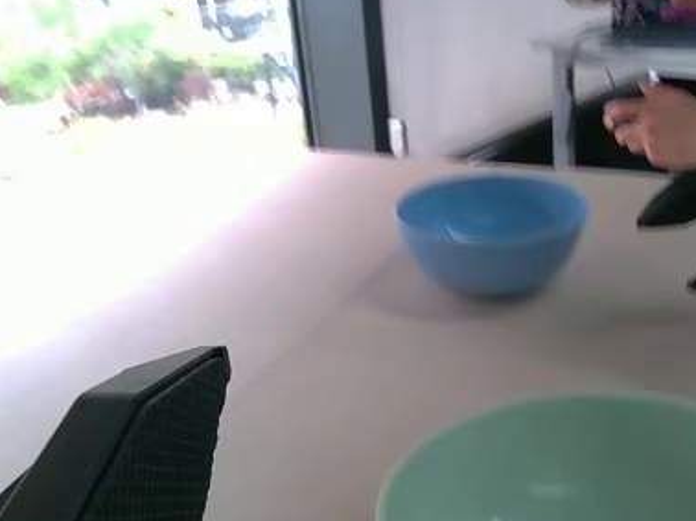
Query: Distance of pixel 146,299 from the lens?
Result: 52.7cm
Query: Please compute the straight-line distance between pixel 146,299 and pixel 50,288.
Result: 8.7cm
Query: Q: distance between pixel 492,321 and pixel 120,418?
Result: 38.8cm
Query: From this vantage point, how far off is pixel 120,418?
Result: 7.2cm
